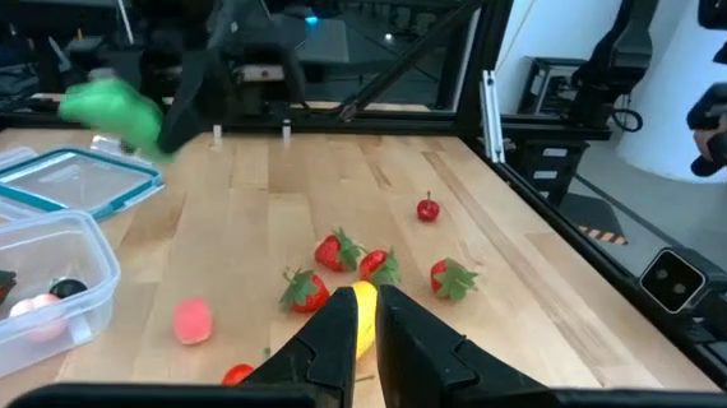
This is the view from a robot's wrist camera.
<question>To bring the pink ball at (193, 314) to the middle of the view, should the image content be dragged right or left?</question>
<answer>right</answer>
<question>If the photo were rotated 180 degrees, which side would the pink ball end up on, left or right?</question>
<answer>right</answer>
